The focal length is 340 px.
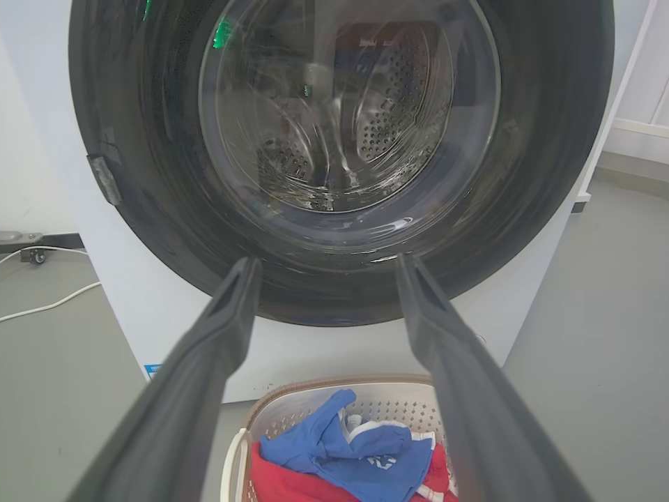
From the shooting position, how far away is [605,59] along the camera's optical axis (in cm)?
28.5

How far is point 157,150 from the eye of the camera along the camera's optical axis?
318 millimetres

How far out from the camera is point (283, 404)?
1.502 feet

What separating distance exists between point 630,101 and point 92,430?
2103 mm

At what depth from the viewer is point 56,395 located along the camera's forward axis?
62.7cm

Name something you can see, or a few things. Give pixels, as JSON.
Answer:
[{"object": "washing machine door", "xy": [347, 119]}]

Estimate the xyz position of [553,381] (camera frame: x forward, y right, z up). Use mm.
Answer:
(638, 418, -249)

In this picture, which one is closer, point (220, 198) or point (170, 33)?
point (170, 33)

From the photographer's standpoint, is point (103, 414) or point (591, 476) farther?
point (103, 414)

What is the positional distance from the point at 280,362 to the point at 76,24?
18.03 inches

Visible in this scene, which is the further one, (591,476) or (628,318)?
(628,318)

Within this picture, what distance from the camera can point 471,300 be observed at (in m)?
0.506

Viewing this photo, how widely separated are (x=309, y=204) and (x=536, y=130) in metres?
0.262

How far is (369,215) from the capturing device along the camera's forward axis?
17.28 inches

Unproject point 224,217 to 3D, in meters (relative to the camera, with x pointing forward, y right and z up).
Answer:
(0.370, -0.118, 0.036)

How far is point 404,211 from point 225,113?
23.4cm

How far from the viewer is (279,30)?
1.044ft

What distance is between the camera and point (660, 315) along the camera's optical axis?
0.767 meters
